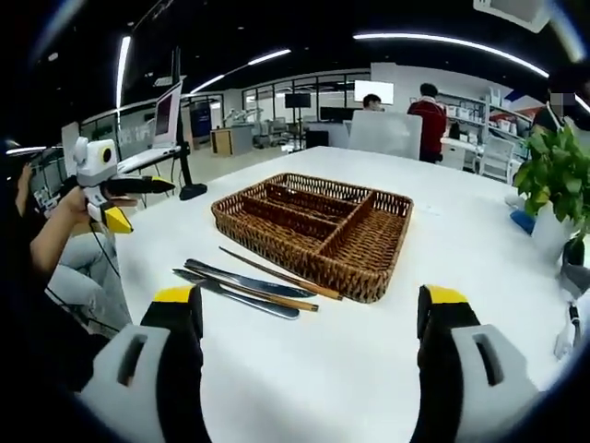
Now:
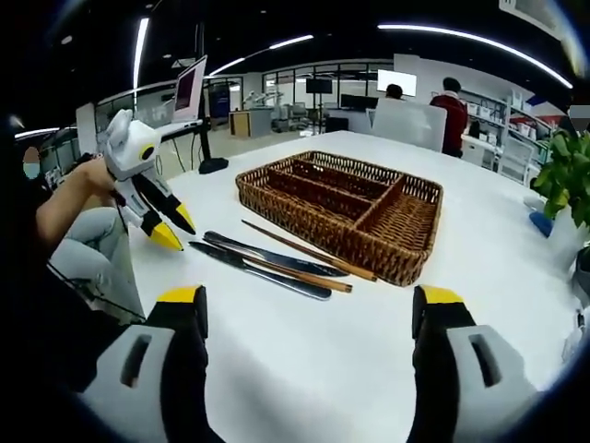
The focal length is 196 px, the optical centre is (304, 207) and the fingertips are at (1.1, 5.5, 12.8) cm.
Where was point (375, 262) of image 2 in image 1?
[339, 282]
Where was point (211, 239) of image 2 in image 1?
[192, 266]
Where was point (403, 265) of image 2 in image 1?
[365, 284]
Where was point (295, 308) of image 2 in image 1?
[268, 327]
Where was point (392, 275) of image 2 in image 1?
[356, 294]
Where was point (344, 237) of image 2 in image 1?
[308, 261]
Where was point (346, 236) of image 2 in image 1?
[309, 260]
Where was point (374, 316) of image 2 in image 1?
[339, 332]
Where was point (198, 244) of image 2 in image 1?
[180, 271]
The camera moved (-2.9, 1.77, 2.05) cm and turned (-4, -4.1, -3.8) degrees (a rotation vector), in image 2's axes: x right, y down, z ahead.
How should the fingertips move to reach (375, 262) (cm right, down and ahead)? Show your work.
Match in image 1: (339, 282)
Lens distortion: too large to triangulate
Estimated depth ≈ 21.5 cm
Right of the camera ≈ 8.4 cm
Down from the camera ≈ 6.5 cm
From the fingertips = (right, down, depth) - fingertips = (8.4, 6.5, 21.5) - (1.1, 5.5, 12.8) = (7.3, 1.0, 8.7) cm
Between the fingers? no
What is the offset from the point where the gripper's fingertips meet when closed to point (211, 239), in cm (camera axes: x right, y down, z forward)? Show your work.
Match in image 1: (192, 266)
Lens distortion: too large to triangulate
Estimated depth ≈ 28.1 cm
Right of the camera ≈ -14.6 cm
Down from the camera ≈ 5.0 cm
From the fingertips = (right, down, depth) - fingertips = (-14.6, 5.0, 28.1) - (1.1, 5.5, 12.8) = (-15.7, -0.5, 15.3) cm
Between the fingers? no
